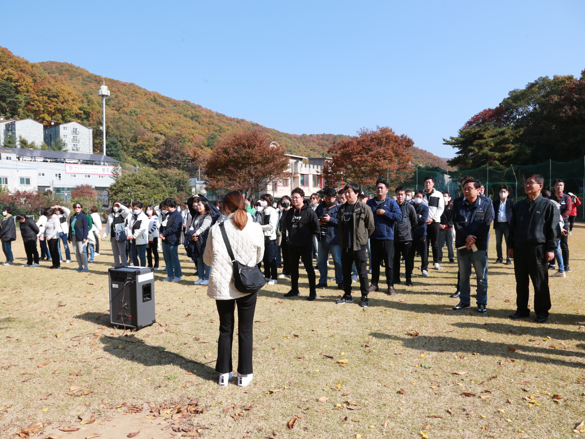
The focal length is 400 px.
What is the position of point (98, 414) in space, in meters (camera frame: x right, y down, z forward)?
(-1.70, 1.71, 3.52)

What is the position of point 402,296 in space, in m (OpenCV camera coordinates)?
(1.99, 1.40, 7.31)

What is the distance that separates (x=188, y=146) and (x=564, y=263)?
74.5 metres

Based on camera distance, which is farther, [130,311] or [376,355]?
[130,311]

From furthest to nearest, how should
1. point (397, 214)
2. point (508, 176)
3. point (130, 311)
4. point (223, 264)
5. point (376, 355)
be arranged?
point (508, 176) > point (397, 214) > point (130, 311) > point (376, 355) > point (223, 264)

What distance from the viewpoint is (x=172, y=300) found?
7587 millimetres

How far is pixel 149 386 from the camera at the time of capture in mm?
4035

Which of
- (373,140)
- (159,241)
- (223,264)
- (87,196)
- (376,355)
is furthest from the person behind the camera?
(87,196)

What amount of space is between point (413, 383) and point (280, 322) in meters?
2.45

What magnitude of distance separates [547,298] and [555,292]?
2012mm

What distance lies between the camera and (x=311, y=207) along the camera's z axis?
7.51 m

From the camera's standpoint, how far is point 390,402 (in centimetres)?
358

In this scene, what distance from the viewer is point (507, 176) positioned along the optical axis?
88.7ft

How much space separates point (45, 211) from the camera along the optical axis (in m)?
11.9

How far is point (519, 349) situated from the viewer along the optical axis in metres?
4.65

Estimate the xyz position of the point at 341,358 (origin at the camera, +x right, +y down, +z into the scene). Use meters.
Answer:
(0.56, 1.58, 4.58)

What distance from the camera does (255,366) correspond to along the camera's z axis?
4.42m

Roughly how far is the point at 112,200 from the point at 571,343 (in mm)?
49757

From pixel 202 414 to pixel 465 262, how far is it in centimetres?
458

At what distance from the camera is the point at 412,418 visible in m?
3.33

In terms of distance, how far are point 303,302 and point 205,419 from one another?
3897mm

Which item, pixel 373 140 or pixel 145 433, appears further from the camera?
pixel 373 140
